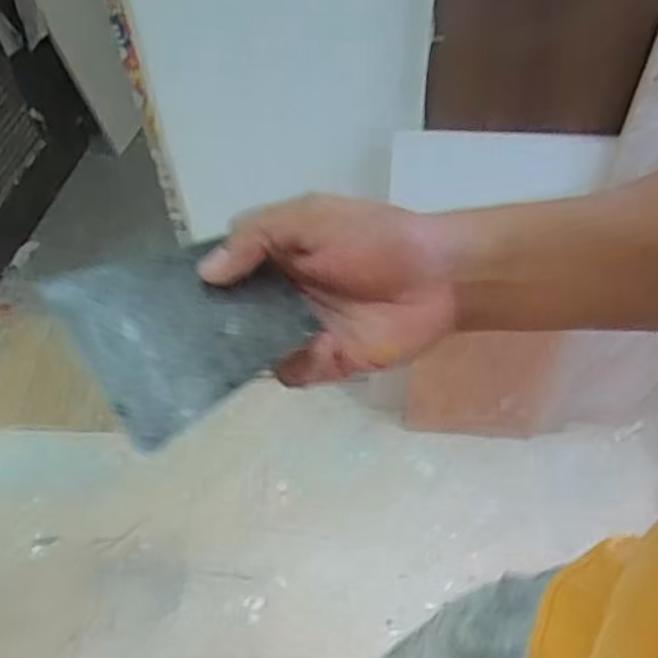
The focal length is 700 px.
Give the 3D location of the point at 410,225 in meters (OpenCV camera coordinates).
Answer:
(0.038, -0.049, 0.331)

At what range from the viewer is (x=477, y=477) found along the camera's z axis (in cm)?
152.5

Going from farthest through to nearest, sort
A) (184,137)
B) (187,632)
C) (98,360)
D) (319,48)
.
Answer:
(187,632), (184,137), (319,48), (98,360)

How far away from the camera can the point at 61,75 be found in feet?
7.088

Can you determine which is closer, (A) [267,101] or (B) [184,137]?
(A) [267,101]

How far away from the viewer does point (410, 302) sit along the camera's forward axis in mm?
339

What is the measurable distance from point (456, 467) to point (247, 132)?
84.9 centimetres

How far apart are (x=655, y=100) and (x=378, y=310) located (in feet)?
2.505

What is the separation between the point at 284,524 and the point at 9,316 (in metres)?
0.973

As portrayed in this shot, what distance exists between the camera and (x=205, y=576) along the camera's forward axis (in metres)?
1.428

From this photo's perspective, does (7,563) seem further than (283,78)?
Yes

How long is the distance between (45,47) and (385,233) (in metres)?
2.115

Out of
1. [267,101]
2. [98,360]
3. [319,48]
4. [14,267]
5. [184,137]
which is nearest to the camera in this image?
[98,360]

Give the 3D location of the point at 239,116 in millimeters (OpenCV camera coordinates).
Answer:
(-144, -342, 1122)

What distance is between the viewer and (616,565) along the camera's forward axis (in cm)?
53.5

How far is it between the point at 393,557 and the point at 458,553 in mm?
134

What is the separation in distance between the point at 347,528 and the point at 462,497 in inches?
10.12

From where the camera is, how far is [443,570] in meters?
1.407

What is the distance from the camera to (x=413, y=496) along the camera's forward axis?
1515 mm

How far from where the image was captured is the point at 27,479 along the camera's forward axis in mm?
1579

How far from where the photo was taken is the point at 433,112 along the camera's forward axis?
111.8cm

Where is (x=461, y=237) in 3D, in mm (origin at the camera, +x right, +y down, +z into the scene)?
(65, -45, 344)

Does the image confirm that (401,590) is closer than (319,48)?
No
